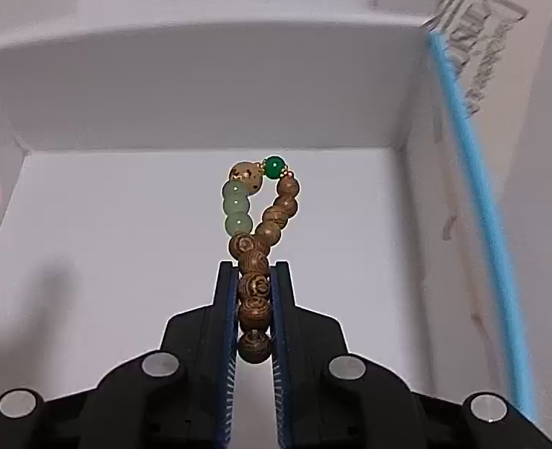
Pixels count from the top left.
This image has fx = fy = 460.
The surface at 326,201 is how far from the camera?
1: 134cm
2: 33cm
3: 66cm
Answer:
2
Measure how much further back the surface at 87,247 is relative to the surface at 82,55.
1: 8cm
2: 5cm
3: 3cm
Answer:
2
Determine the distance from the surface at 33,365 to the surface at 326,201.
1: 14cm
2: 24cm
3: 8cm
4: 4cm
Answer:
2
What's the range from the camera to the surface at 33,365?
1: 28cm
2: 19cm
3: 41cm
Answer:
1
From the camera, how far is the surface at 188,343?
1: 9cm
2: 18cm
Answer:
1
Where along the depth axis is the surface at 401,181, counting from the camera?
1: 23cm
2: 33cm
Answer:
2
